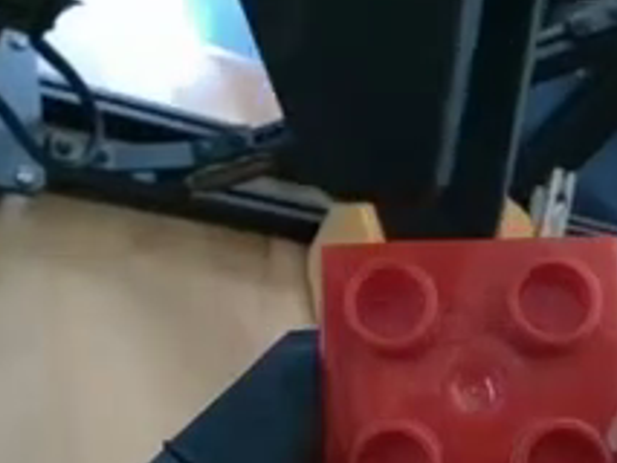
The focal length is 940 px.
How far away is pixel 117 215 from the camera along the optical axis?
0.53 meters

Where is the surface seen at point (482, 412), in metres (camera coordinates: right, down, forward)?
(0.018, 0.018, 0.094)

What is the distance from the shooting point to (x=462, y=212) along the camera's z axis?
0.13 m

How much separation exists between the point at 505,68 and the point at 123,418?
349mm

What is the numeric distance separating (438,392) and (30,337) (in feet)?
1.25

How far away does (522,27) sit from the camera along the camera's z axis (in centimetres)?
13.7

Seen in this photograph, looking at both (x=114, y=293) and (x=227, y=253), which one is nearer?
(x=114, y=293)

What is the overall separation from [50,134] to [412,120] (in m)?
0.45

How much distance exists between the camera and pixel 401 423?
0.09 meters

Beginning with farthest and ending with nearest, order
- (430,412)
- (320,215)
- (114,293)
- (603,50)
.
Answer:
(320,215), (603,50), (114,293), (430,412)

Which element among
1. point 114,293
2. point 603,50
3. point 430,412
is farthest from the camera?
point 603,50

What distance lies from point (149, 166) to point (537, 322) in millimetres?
445

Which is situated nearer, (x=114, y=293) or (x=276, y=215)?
(x=114, y=293)

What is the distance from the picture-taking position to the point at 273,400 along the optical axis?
0.08 meters

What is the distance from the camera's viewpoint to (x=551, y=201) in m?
0.61

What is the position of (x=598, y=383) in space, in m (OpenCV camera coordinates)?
(0.028, 0.015, 0.090)

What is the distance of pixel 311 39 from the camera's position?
88mm

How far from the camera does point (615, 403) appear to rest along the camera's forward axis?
88mm

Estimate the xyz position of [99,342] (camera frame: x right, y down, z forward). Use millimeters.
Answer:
(-101, 54, 468)

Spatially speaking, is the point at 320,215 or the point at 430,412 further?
the point at 320,215

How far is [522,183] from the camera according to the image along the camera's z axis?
2.059 ft

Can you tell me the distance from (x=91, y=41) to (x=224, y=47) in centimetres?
11.7
